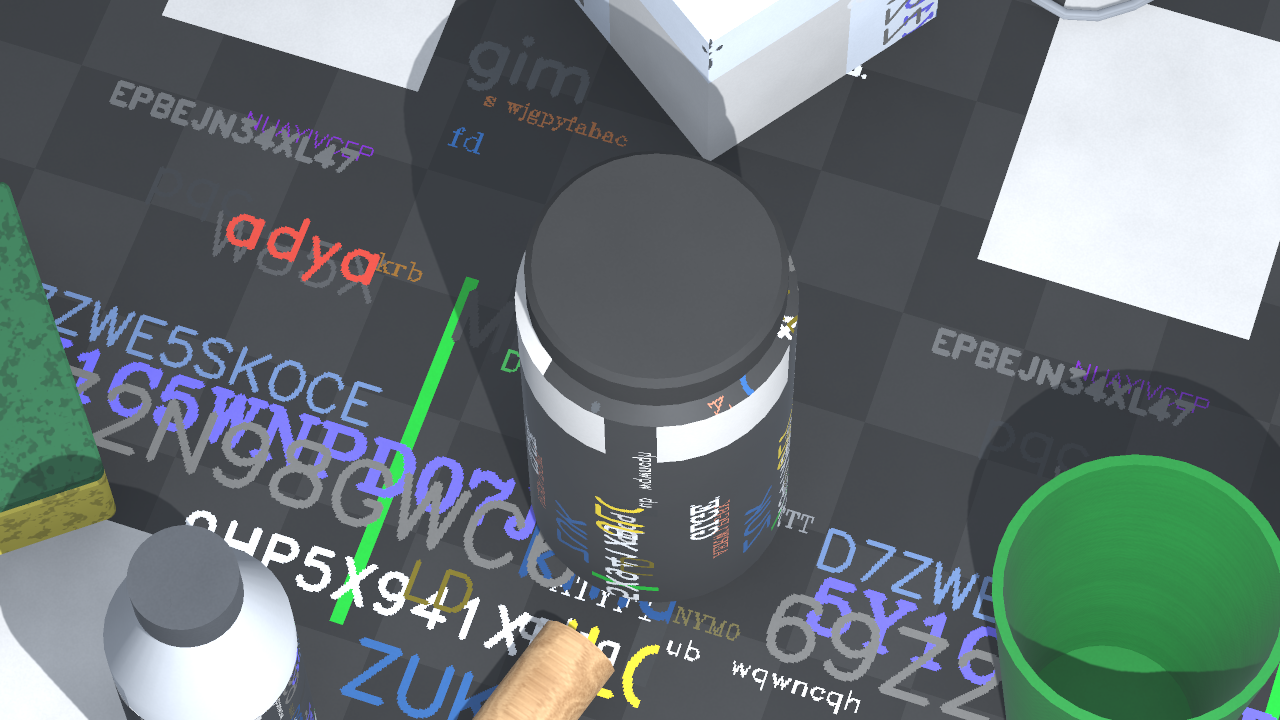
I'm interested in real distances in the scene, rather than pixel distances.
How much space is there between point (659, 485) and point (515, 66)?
0.695ft

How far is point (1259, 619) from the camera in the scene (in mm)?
1149

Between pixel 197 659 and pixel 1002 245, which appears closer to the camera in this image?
pixel 197 659

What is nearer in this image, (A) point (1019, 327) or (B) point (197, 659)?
(B) point (197, 659)

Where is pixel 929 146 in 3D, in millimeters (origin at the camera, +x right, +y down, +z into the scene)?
(91, -67, 1307)

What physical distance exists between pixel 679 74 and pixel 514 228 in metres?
0.071

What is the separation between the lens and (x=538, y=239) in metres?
1.123

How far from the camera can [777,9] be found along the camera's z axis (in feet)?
4.090

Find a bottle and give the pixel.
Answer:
(204, 634)

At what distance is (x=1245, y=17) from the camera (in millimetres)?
1326

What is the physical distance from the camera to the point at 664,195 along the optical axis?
112.8 cm

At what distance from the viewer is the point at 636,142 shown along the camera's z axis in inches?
51.53

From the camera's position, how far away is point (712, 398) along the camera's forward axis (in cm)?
112.1

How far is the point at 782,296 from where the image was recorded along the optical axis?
1.117 meters

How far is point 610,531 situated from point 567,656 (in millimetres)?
42

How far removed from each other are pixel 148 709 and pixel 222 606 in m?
0.048

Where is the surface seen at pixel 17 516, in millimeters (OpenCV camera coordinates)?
(-183, 46, 1230)
